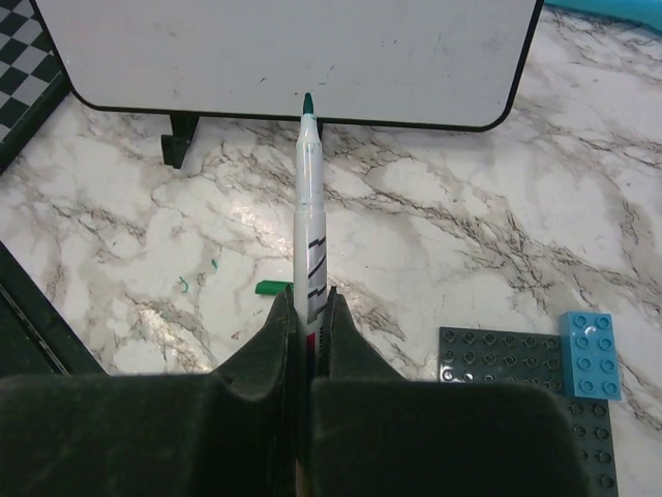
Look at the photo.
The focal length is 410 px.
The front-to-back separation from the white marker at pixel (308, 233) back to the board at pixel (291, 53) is 21.9 centimetres.
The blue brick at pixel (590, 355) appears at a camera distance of 30.4 centimetres.
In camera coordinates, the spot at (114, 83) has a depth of 37.8 centimetres.
